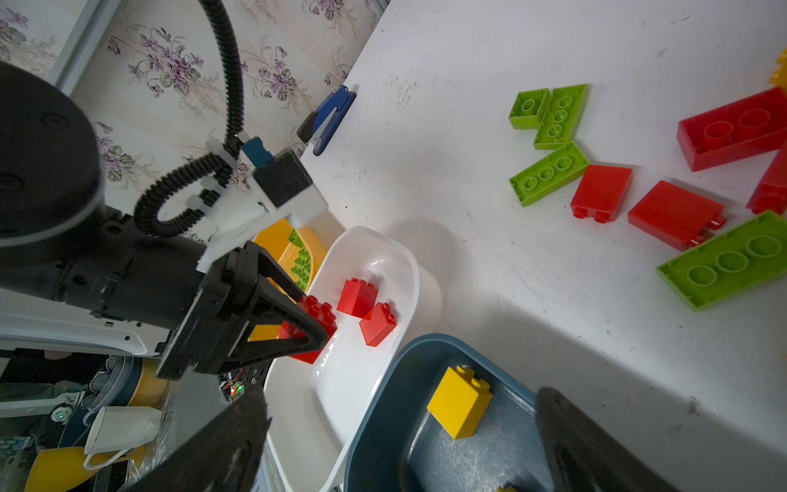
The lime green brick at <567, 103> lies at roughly 28 cm from the camera.
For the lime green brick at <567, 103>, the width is 4 cm.
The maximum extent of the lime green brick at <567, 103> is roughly 7 cm.
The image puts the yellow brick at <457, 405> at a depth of 22 cm.
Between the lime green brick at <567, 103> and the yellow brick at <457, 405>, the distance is 29 cm.
